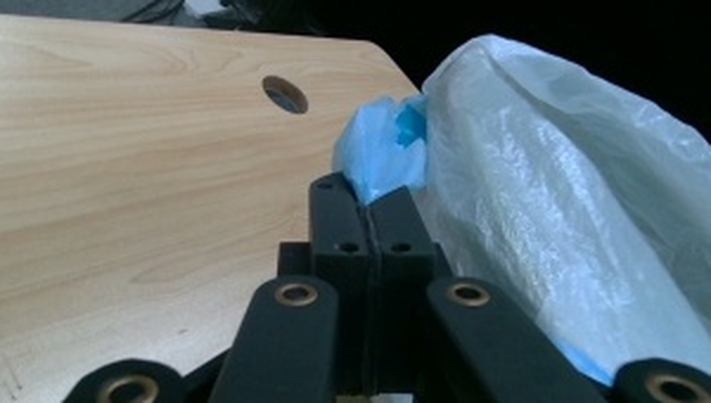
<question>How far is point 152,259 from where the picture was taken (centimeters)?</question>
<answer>28.2</answer>
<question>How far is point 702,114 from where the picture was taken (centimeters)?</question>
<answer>111.8</answer>
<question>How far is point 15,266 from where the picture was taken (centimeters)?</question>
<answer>23.3</answer>
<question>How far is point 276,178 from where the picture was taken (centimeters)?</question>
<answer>39.2</answer>
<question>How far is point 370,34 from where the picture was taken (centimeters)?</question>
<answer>162.2</answer>
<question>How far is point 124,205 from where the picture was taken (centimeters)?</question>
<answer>29.4</answer>
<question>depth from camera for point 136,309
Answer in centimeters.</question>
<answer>25.7</answer>
